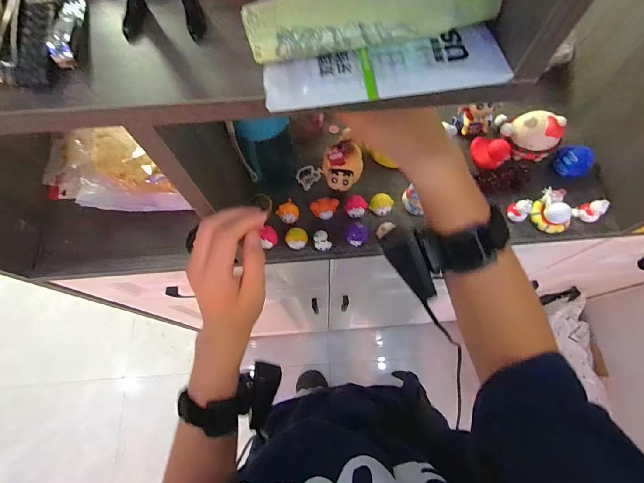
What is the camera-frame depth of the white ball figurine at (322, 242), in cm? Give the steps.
Opposite edges: (322, 229), (322, 251)
True span across the line of sight ≈ 2.8 cm
Span in the image = 251 − 229 = 22 px
Focal length ≈ 340 px
Depth = focal length × true span ÷ span in the image = 340 × 2.8 ÷ 22 = 43.3 cm
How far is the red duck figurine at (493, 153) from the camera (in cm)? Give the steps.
Opposite edges: (469, 153), (511, 153)
True span across the line of sight ≈ 5.7 cm
Span in the image = 511 − 469 = 42 px
Depth = focal length × true span ÷ span in the image = 340 × 5.7 ÷ 42 = 46.1 cm
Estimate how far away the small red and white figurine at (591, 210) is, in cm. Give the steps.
Opposite edges: (572, 216), (610, 205)
True span across the line of sight ≈ 5.0 cm
Span in the image = √((610 − 572)² + (216 − 205)²) = 40 px
Depth = focal length × true span ÷ span in the image = 340 × 5.0 ÷ 40 = 42.5 cm
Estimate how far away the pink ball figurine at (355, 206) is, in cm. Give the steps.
Opposite edges: (343, 206), (367, 206)
True span across the line of sight ≈ 3.2 cm
Span in the image = 367 − 343 = 24 px
Depth = focal length × true span ÷ span in the image = 340 × 3.2 ÷ 24 = 45.3 cm
